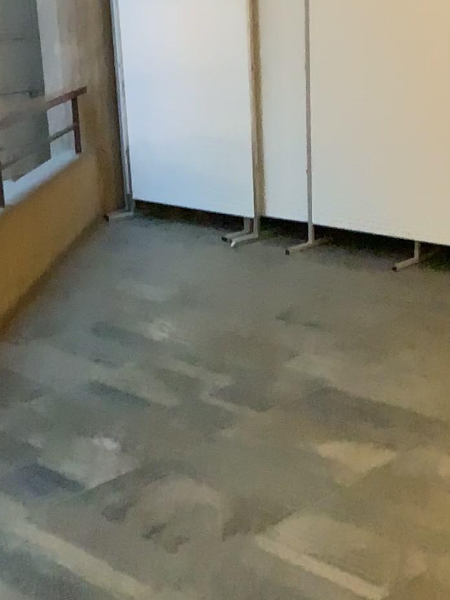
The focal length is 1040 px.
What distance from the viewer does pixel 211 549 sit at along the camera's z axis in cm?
287

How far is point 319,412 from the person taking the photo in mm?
3747

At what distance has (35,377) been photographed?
4.19 metres

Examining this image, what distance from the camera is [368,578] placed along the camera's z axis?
2685mm

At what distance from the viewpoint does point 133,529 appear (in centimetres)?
299

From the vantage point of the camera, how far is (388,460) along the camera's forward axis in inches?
131

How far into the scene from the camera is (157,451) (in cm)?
349

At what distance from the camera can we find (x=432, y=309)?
4.84m
